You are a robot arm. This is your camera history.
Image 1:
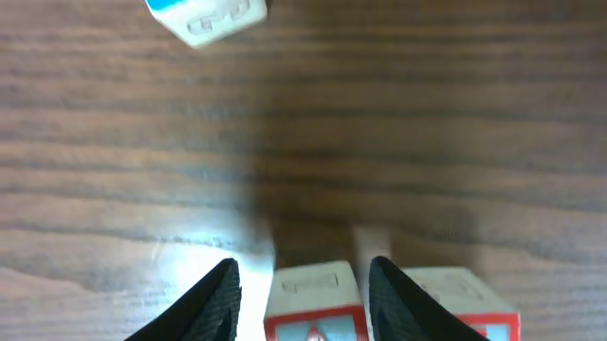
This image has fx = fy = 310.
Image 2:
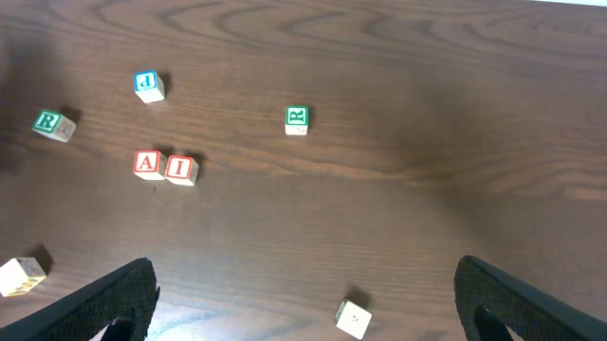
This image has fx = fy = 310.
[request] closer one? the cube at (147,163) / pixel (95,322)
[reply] Pixel (95,322).
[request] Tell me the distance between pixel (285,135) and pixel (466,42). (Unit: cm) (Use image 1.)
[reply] 7.3 cm.
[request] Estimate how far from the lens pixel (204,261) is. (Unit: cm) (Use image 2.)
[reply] 38.5 cm.
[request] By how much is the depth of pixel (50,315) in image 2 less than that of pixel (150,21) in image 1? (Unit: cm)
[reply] 4.7 cm.
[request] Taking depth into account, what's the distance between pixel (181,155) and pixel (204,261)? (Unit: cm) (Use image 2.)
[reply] 14.7 cm.
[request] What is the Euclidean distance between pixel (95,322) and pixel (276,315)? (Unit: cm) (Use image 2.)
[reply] 33.2 cm.
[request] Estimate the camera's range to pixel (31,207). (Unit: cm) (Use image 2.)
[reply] 39.8 cm.
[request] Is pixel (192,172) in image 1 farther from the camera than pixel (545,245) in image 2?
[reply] No.
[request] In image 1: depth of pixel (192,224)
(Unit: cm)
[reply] 11.7 cm.
